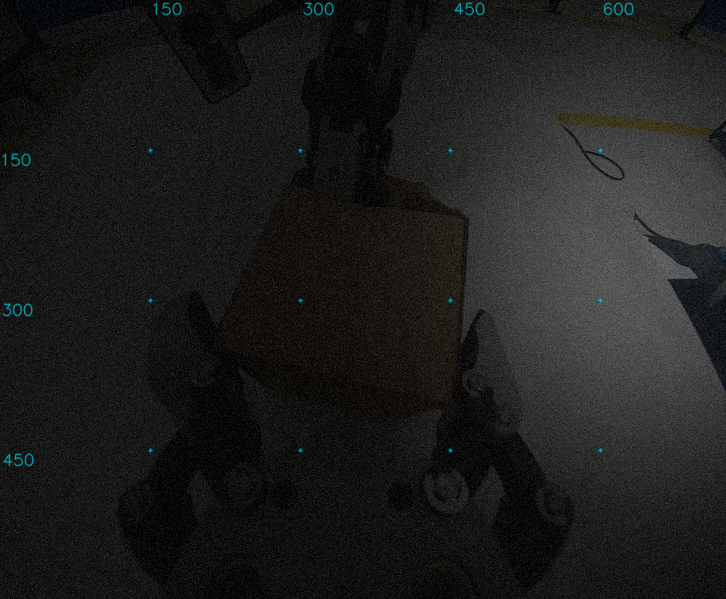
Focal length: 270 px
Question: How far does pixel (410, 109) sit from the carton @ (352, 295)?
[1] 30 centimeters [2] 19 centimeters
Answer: 1

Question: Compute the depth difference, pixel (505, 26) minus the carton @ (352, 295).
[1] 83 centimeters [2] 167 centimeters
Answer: 2

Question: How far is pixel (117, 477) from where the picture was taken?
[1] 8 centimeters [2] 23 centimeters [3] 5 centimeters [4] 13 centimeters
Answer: 4

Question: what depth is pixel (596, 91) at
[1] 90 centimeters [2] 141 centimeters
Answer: 2

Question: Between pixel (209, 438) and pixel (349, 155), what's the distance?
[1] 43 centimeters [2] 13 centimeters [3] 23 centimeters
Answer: 2

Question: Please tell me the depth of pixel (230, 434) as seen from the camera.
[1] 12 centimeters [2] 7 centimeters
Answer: 2

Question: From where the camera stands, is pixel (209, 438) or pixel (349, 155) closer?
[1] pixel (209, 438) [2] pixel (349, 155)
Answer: 1

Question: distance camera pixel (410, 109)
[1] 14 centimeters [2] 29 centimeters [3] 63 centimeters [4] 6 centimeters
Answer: 2

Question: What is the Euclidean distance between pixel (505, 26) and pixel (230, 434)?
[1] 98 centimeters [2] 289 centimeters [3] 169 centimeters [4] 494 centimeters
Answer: 2

